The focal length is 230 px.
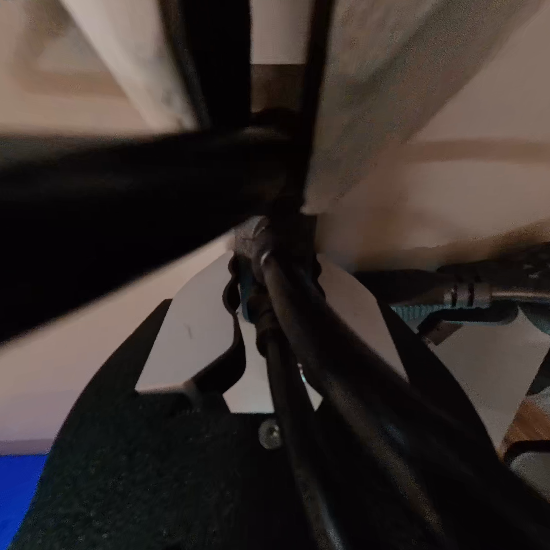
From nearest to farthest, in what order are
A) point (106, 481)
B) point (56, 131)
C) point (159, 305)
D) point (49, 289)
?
1. point (49, 289)
2. point (106, 481)
3. point (159, 305)
4. point (56, 131)

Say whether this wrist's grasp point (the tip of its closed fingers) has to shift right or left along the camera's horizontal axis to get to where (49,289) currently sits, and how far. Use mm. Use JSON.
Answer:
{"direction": "left", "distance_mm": 21}

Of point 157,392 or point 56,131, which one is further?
point 56,131

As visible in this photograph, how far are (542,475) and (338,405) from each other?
418 mm

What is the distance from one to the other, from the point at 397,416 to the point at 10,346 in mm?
264

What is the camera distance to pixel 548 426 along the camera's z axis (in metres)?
0.543

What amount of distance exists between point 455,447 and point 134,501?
0.064m

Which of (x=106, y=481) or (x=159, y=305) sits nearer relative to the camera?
(x=106, y=481)

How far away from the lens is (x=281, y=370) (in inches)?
2.37

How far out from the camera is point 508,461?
0.908 ft

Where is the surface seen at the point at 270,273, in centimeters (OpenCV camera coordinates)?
(-0.1, 0.0, 7.0)

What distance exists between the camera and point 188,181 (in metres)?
0.028

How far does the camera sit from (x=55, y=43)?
0.103 m

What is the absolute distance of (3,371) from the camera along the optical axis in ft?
0.620

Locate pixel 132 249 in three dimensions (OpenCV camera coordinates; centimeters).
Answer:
(-1.6, -0.3, 2.5)

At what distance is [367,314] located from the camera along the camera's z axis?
8.5cm

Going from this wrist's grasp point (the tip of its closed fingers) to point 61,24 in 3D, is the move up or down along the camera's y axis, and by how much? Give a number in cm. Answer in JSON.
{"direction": "up", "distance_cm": 9.8}

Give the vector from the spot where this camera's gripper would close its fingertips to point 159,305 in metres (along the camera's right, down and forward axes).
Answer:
(-0.044, 0.022, -0.055)

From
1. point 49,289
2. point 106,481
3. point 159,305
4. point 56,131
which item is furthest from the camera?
point 56,131

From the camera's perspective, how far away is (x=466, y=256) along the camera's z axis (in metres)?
0.142

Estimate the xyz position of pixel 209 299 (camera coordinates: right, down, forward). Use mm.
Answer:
(-26, 10, 91)

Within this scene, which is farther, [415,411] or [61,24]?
[61,24]

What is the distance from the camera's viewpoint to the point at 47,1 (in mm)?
97

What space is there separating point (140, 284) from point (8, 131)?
9.8 cm

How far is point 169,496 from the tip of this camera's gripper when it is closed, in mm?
115

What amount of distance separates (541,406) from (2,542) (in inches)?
38.61

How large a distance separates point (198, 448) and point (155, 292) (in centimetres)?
13.0
